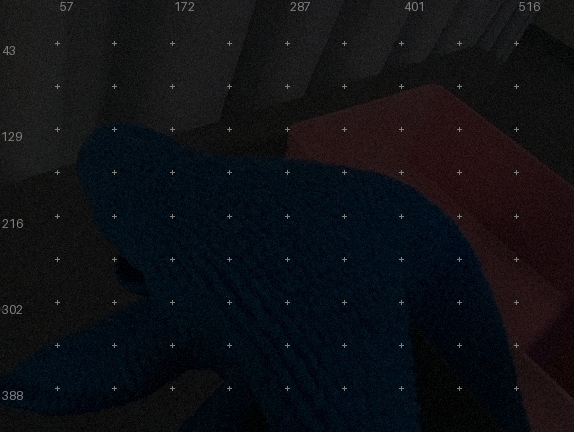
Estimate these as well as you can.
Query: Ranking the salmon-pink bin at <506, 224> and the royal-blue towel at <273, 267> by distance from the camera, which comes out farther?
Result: the salmon-pink bin
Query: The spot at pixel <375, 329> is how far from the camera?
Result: around 2.8 in
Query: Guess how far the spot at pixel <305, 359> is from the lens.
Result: around 2.6 in
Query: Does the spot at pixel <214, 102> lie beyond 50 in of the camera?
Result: no
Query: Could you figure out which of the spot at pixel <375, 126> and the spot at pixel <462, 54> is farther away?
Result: the spot at pixel <462, 54>
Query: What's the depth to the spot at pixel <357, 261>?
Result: around 3.1 in
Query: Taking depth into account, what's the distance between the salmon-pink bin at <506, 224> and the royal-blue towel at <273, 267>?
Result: around 24.1 in
